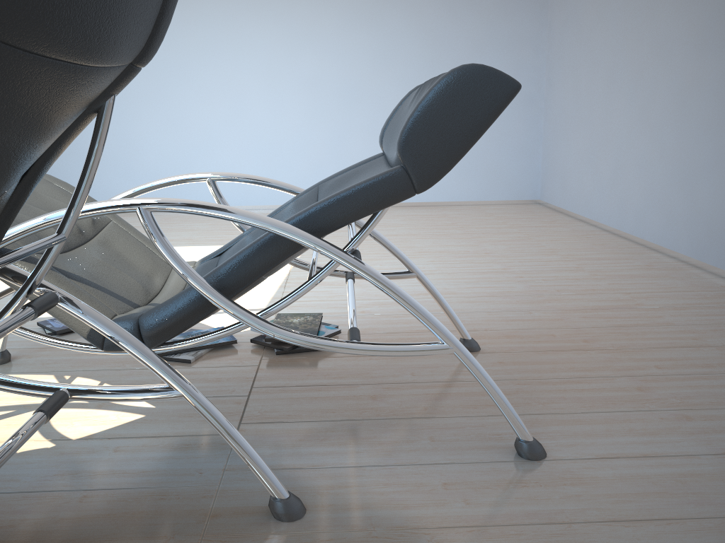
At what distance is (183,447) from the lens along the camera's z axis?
1657mm

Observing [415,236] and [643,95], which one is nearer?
[643,95]

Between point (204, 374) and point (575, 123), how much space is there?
14.0ft

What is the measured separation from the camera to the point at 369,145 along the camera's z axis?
6165 mm

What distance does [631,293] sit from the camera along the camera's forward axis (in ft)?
9.96

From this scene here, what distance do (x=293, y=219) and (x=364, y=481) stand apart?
64 centimetres

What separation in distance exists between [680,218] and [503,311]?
164 centimetres

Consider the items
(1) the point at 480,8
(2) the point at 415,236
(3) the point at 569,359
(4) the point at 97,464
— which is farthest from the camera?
(1) the point at 480,8

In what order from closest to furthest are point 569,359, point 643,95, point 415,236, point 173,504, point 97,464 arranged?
point 173,504 → point 97,464 → point 569,359 → point 643,95 → point 415,236

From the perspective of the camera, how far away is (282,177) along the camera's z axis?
20.4 ft

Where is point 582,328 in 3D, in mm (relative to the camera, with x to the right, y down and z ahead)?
(891, 231, 2546)

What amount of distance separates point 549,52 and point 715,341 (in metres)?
4.31

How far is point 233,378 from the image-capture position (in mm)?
2099

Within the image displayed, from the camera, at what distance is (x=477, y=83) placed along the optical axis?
4.56 feet

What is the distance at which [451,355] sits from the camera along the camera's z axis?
89.3 inches

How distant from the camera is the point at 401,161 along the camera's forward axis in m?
1.44

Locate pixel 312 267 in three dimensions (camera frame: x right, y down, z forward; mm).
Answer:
(-134, -10, 1688)

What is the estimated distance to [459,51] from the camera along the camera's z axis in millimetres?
5991

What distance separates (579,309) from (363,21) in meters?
4.11

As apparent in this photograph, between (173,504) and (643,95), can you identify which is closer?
(173,504)

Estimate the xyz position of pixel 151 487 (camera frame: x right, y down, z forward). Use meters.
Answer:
(-0.50, 0.51, 1.47)

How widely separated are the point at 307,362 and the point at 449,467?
0.82 meters

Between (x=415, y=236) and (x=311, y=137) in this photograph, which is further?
(x=311, y=137)
